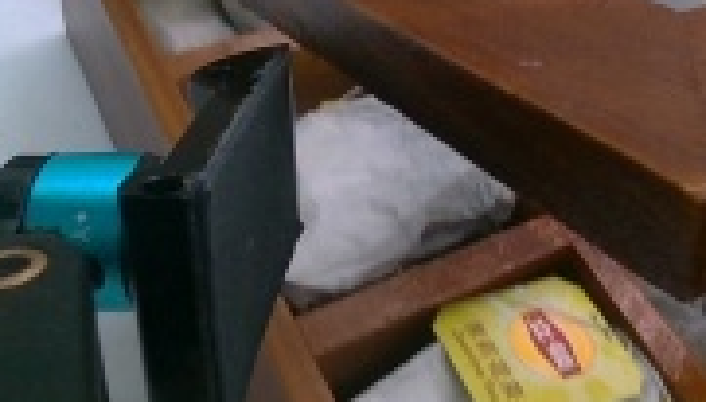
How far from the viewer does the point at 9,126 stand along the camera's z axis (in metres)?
0.224

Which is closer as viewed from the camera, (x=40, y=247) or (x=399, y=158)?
(x=40, y=247)

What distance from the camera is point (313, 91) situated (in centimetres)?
18.6

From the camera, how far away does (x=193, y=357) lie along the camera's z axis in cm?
8.0

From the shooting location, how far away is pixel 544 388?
148 mm

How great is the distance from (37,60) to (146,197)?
18.0cm

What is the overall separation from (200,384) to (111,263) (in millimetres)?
14

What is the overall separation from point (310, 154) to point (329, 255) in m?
0.023

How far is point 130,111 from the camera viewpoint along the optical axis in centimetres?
19.0

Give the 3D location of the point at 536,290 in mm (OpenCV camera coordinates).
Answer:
(35, 17, 160)

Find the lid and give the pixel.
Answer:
(704, 25)

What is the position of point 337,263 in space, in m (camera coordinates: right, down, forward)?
(-0.002, 0.011, 0.156)

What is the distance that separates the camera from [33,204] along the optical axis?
0.273 ft

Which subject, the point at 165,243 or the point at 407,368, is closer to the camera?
the point at 165,243

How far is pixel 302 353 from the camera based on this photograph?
144 mm

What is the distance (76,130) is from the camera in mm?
226

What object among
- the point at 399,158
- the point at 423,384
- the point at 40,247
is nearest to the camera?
the point at 40,247

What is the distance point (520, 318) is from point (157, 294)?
92 mm

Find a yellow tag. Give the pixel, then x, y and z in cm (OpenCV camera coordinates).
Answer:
[536, 353], at (3.3, 2.7, 15.2)
